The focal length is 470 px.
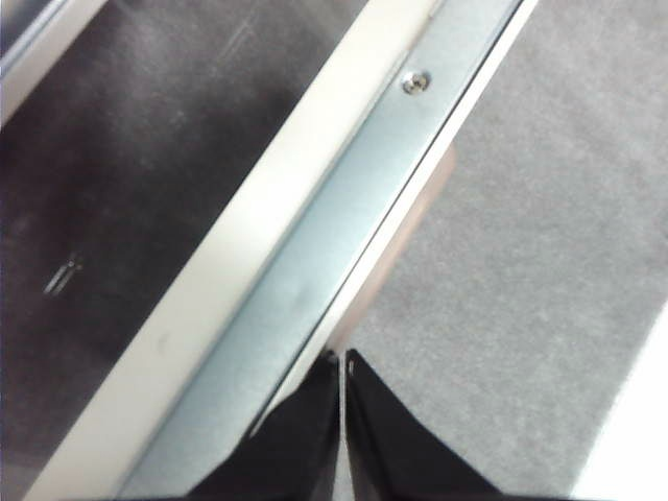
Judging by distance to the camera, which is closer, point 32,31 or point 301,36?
point 32,31

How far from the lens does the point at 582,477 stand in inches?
8.43

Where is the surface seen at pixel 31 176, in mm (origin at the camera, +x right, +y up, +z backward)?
(-132, 32, -203)

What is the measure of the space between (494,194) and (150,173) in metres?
0.156

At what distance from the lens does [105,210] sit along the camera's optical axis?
204 mm

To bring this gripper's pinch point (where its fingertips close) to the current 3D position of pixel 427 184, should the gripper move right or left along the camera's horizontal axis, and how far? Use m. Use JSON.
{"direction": "right", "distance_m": 0.020}

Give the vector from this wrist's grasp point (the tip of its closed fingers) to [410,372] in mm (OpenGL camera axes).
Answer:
(29, -24, -87)

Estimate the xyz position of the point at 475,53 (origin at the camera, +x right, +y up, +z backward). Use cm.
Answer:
(2.9, 4.3, -10.4)

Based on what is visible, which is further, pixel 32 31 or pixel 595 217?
pixel 595 217

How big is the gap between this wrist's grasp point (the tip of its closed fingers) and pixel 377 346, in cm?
8.9

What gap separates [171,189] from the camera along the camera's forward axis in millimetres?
208

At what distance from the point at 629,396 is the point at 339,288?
19.0 cm

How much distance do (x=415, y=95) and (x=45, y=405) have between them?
0.189m

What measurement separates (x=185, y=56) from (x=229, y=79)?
0.022 meters

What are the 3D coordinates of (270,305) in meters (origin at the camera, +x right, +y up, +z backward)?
(-0.015, -0.011, -0.098)

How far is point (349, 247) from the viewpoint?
0.100 metres

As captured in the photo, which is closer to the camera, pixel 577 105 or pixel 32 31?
pixel 32 31

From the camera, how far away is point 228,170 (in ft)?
0.694

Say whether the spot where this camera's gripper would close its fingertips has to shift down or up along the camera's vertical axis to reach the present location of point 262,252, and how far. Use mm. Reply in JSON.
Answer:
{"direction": "up", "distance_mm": 29}

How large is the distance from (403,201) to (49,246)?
16.8 cm

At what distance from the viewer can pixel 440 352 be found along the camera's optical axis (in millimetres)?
213

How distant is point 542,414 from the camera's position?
215 millimetres

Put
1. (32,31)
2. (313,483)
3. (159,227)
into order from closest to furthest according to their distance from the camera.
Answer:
1. (313,483)
2. (32,31)
3. (159,227)

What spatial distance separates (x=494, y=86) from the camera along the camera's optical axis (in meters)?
0.231

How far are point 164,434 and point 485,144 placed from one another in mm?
190

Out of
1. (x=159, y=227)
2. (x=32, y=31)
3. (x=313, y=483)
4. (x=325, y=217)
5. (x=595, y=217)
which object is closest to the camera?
(x=313, y=483)

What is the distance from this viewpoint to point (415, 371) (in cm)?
21.1
